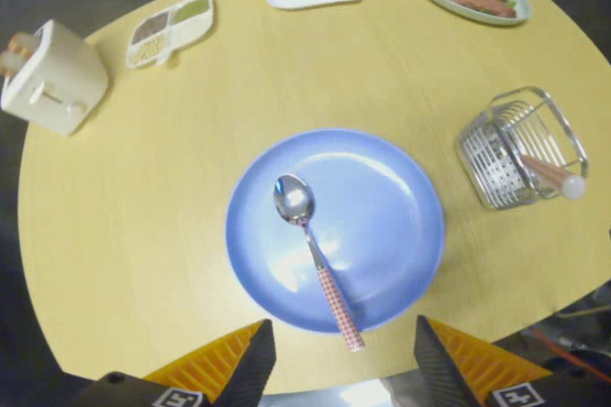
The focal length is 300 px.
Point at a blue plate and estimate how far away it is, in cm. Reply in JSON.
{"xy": [378, 208], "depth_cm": 27.1}
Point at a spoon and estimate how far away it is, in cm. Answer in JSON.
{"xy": [293, 192], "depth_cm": 26.4}
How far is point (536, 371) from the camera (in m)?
0.079
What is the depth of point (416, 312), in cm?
25.9
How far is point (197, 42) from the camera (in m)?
0.318
